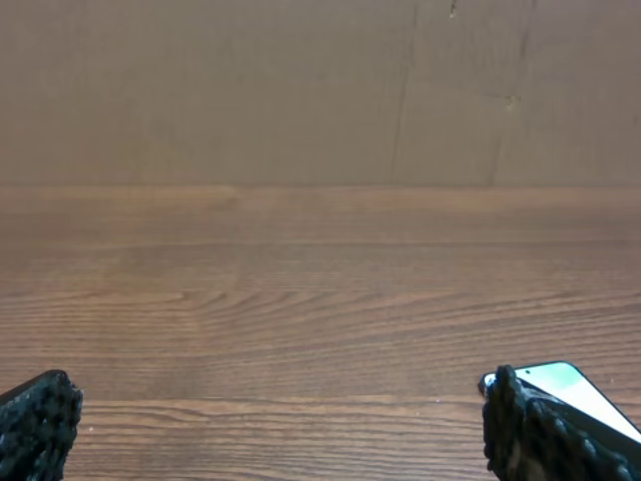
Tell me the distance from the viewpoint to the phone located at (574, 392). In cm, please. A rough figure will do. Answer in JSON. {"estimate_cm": 31}
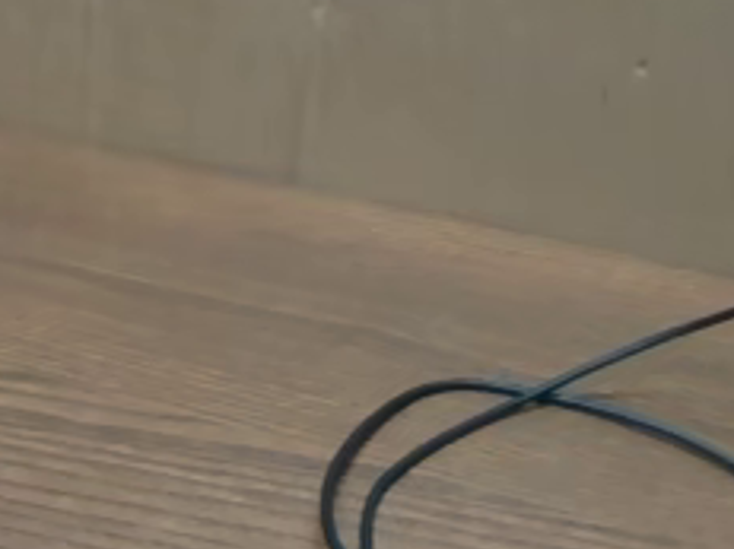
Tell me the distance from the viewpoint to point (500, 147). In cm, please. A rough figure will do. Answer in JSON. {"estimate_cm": 62}
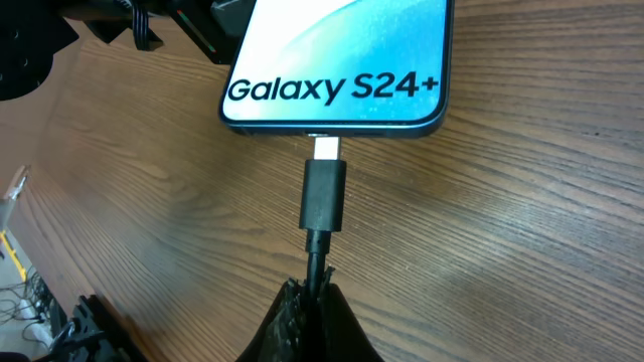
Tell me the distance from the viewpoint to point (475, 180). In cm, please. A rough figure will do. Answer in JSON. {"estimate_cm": 25}
